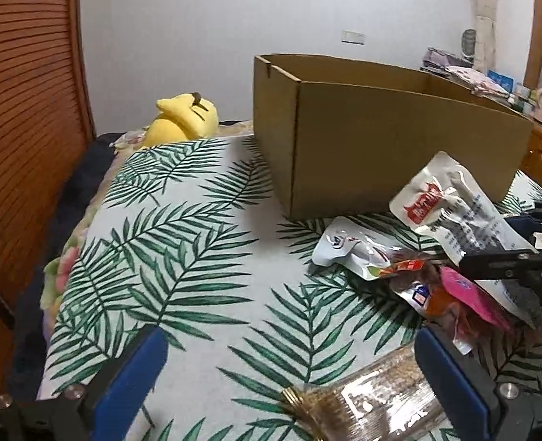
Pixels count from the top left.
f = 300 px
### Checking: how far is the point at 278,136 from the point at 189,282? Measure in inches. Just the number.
6.0

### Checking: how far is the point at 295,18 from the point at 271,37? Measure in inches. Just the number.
8.4

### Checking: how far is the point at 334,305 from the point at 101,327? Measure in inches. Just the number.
6.4

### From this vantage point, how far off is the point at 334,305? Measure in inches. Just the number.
7.5

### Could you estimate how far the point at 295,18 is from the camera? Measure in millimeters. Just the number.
1651

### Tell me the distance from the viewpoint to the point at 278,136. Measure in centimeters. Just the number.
26.7

